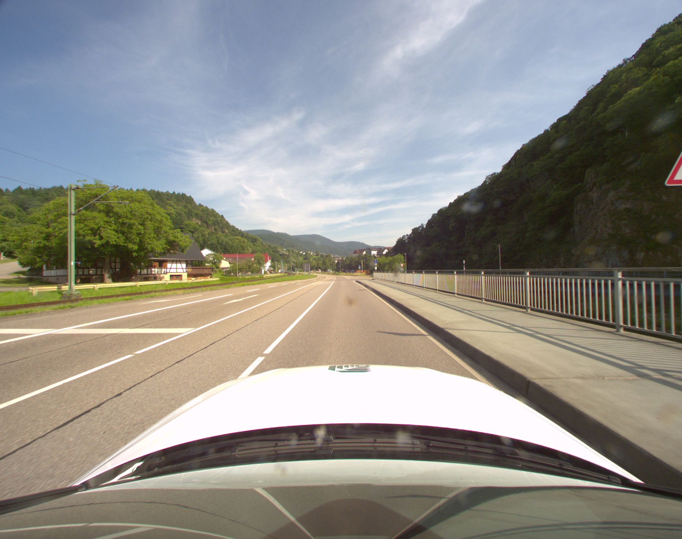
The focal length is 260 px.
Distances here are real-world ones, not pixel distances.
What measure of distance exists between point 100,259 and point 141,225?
943 centimetres

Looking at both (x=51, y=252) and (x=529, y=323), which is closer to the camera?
(x=529, y=323)

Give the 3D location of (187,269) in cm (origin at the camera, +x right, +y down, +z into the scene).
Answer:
(-2895, 31, 4661)

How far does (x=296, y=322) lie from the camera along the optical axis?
298 inches

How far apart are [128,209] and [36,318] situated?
2737 centimetres

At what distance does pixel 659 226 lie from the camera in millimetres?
46532

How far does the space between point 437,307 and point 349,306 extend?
3713 mm

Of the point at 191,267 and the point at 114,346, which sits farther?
the point at 191,267

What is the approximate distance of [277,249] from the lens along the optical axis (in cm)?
6634

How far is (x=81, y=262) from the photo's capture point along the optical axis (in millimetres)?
34229

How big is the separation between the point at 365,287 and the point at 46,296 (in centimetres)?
2264

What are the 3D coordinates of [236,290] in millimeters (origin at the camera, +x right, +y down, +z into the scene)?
(-9212, 1900, 21622)

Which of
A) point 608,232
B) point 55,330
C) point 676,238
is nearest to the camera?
point 55,330

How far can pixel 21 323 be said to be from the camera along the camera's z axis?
7.70 m

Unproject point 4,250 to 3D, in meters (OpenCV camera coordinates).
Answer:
(-80.73, -4.11, 60.28)

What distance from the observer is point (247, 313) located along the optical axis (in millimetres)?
9279

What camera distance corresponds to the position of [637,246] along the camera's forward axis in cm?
4749

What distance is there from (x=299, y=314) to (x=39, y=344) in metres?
6.07

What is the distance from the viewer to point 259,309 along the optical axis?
1022 centimetres

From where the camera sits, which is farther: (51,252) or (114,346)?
(51,252)

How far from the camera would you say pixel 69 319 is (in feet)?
27.4

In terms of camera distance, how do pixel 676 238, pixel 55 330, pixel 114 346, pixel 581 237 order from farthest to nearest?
pixel 581 237, pixel 676 238, pixel 55 330, pixel 114 346

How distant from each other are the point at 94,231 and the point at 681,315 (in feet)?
245
